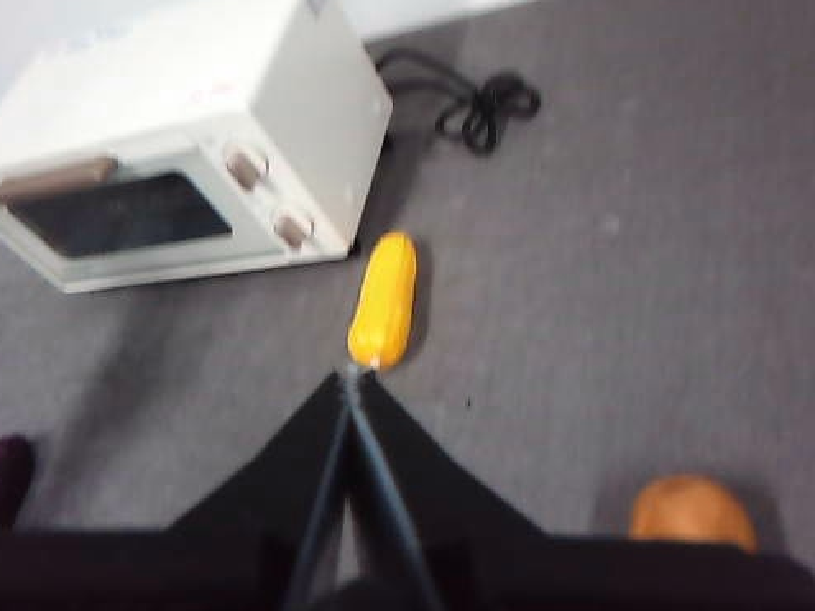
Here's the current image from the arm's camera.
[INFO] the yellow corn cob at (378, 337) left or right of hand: right
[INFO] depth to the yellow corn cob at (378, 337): 55.5 cm
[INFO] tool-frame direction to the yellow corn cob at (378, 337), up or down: down
